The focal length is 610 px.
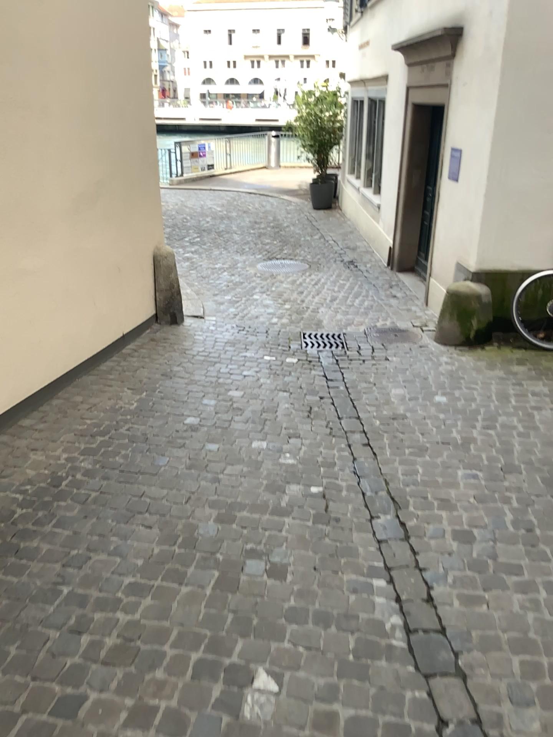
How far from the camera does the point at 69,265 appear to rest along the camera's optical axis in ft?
13.0

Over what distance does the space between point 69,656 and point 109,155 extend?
3.47m

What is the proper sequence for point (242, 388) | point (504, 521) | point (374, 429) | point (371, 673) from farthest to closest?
1. point (242, 388)
2. point (374, 429)
3. point (504, 521)
4. point (371, 673)

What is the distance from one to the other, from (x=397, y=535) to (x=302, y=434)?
1.03 meters

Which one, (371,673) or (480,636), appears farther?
(480,636)

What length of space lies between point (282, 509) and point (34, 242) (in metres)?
2.12

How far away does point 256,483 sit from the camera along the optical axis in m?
3.01

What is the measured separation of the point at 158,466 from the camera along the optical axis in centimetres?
312

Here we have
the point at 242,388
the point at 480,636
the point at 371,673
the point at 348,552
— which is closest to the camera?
the point at 371,673

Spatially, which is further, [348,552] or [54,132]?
[54,132]

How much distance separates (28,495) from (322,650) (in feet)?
5.13

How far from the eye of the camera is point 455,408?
12.8ft

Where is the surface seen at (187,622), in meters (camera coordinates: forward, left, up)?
(2.09, 0.30, -0.89)

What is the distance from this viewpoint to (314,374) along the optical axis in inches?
177

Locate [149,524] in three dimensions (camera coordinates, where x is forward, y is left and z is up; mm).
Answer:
(2641, 542, -706)

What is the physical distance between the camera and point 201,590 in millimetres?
2254

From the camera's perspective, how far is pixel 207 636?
2.03 meters

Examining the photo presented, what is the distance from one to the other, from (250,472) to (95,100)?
276 cm

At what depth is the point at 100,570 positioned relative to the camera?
233cm

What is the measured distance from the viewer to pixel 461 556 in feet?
8.15

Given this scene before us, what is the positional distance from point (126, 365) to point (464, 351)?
2666 millimetres

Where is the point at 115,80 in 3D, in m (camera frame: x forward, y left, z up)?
(4.39, 1.15, 2.01)
